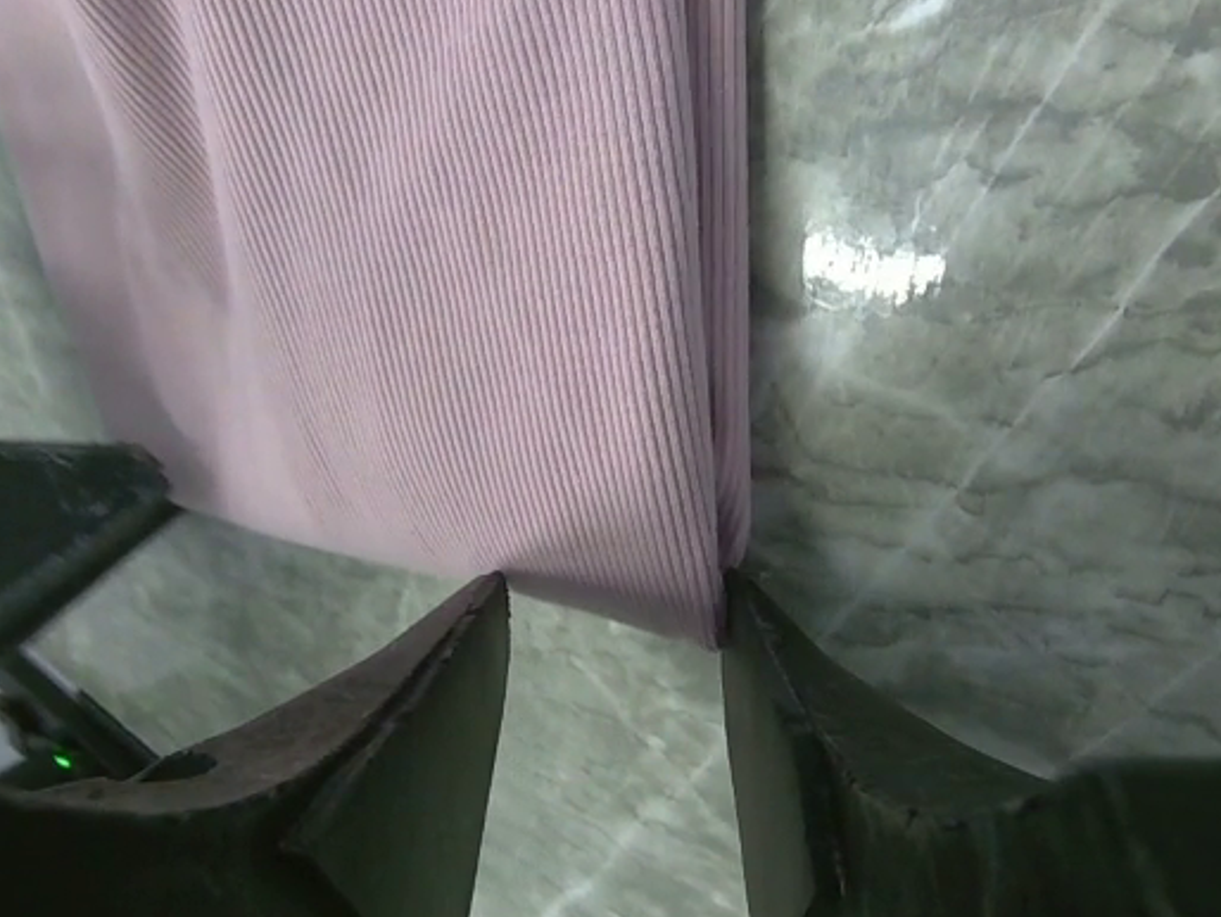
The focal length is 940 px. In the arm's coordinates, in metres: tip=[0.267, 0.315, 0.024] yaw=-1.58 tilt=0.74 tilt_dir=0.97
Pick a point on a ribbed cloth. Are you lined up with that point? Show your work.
Ribbed cloth: pixel (386, 191)
Where the gripper would land if lowered vertically: (612, 600)
Error right in the image: about -0.039 m
Error up in the image: about 0.060 m
Image right, in the arm's axes = (cos(yaw), sin(yaw)) = (cos(-1.58), sin(-1.58)) = (-0.009, -1.000)
Image up, in the arm's axes = (-sin(yaw), cos(yaw)) = (1.000, -0.009)
Move = error right * image right + error up * image up = -0.039 * (-0.009, -1.000) + 0.060 * (1.000, -0.009) = (0.060, 0.038) m
Goal = tip + move = (0.267, 0.315) + (0.060, 0.038) = (0.327, 0.353) m
Distance to move = sqrt(0.060^2 + 0.038^2) = 0.071 m
Lined up (within 0.02 m)? 0.071 >= 0.02, so no
